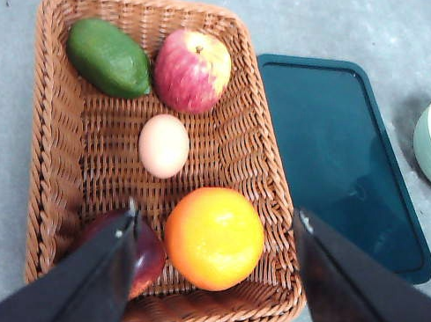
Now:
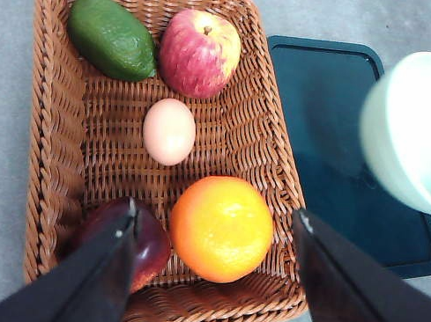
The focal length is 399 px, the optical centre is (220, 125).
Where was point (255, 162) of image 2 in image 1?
[246, 174]
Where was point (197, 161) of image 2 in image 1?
[191, 174]
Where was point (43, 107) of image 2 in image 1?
[44, 123]
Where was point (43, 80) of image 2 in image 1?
[44, 98]
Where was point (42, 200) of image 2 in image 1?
[42, 211]
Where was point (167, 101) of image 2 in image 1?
[162, 117]
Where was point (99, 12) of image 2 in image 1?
[96, 34]
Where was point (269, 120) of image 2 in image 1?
[259, 134]
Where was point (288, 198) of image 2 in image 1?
[279, 208]
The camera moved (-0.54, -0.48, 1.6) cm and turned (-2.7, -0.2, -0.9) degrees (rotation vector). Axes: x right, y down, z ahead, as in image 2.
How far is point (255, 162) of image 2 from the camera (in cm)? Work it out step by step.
In image 1: (246, 174)
Lens distortion: small
Without the rotation = (246, 174) rotated by (2.7, 0.2, 0.9) degrees = (247, 155)
Disparity in x = 247 - 255 = -8 px, too small to triangulate
Depth ~ 34.9 cm
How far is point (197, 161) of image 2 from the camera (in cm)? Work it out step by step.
In image 1: (191, 174)
Lens distortion: small
Without the rotation = (191, 174) rotated by (2.7, 0.2, 0.9) degrees = (192, 155)
Disparity in y = 155 - 161 = -6 px, too small to triangulate
Depth ~ 36.2 cm
